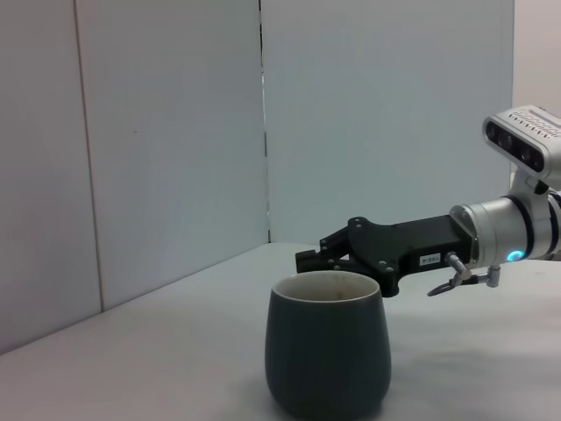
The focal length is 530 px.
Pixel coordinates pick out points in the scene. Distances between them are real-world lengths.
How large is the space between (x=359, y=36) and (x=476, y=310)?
1.560 ft

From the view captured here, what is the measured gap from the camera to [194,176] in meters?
0.766

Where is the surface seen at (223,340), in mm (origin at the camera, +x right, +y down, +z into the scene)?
(-51, 127, 529)

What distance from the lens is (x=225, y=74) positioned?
32.53 inches

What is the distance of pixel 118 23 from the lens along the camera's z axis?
0.633 m

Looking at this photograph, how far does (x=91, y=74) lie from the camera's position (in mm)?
600

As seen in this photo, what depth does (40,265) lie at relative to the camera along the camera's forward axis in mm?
552

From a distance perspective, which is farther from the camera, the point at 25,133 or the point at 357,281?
the point at 25,133

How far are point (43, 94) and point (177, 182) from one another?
22.6 centimetres

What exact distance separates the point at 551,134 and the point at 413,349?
21.6cm

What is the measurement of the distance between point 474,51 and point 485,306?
0.394m

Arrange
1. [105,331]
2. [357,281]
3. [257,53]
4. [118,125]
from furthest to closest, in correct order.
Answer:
[257,53], [118,125], [105,331], [357,281]

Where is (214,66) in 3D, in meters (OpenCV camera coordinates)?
(-0.090, -0.219, 0.800)

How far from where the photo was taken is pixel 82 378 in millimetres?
462

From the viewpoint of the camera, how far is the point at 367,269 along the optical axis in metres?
0.427

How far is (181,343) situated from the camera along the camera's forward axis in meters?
0.529

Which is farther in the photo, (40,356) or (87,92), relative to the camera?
(87,92)

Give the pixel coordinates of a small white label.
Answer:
(429, 258)
